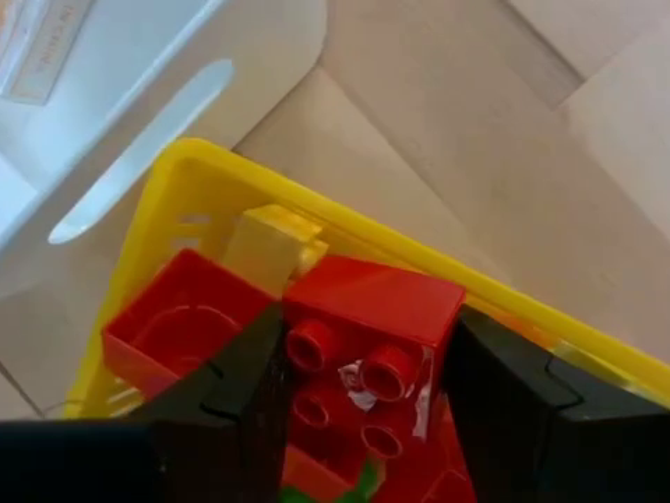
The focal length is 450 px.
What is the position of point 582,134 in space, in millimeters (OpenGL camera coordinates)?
(77, 36, -141)

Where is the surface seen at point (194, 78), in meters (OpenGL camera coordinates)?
(-0.028, 0.034, -0.089)

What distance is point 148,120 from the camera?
8.5cm

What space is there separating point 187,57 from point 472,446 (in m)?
0.086

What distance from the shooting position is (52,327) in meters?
0.176

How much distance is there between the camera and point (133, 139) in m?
0.086

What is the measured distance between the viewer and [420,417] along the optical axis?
8.6 centimetres

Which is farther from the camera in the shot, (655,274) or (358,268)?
(655,274)

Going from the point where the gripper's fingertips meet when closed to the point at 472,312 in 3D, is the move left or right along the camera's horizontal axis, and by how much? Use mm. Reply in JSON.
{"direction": "right", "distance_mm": 19}

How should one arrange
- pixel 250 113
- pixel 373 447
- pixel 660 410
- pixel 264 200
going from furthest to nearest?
pixel 250 113
pixel 264 200
pixel 373 447
pixel 660 410

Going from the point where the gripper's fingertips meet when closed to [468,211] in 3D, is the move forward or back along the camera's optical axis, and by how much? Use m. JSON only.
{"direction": "forward", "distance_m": 0.040}

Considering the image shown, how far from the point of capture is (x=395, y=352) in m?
0.080

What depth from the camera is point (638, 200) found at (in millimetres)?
141

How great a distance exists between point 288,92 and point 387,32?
0.122 feet

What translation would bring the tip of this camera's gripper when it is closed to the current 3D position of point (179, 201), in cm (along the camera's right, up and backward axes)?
(-4.8, 3.0, -0.2)

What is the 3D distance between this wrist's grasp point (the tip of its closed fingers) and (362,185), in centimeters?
5.9

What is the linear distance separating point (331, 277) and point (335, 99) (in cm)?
8.0

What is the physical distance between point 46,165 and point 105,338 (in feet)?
0.315

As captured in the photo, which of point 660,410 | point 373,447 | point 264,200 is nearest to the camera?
point 660,410

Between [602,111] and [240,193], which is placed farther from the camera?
[602,111]

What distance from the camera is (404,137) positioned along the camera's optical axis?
148 millimetres

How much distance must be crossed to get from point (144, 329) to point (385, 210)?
8.4 centimetres

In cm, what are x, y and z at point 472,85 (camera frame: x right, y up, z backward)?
(4.3, 5.2, -14.3)

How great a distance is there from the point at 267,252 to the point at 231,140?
5.6 cm

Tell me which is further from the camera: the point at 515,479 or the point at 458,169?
the point at 458,169

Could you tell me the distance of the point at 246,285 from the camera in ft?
0.354

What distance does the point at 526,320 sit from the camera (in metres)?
0.100
